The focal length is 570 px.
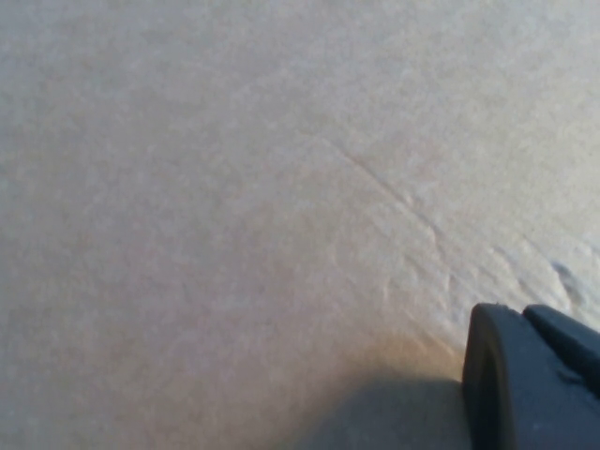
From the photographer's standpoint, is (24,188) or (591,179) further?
(591,179)

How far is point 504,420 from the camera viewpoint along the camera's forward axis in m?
0.078

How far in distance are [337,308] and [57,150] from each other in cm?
9.6

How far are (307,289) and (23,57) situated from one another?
0.122 meters

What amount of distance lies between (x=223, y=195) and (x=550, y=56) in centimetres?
18.4

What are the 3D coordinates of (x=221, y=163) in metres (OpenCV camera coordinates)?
(-0.023, -0.022, 0.180)

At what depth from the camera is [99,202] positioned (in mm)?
164

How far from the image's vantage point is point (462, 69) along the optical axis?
0.809 ft

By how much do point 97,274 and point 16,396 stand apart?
0.036 m

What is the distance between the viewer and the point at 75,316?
0.476 ft

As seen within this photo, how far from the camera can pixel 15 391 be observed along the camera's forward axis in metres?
0.132

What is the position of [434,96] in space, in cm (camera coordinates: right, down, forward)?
(5.7, -5.5, 23.1)

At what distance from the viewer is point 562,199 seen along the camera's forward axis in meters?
0.216

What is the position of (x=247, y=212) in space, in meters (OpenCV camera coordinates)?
(-0.014, -0.006, 0.172)

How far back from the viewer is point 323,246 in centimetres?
17.2

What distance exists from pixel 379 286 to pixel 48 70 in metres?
0.128

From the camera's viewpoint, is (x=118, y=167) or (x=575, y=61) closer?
(x=118, y=167)

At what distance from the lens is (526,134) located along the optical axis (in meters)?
0.232

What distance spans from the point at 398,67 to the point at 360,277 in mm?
107

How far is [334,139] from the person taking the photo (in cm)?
20.0

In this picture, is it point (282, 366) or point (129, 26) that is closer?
point (282, 366)
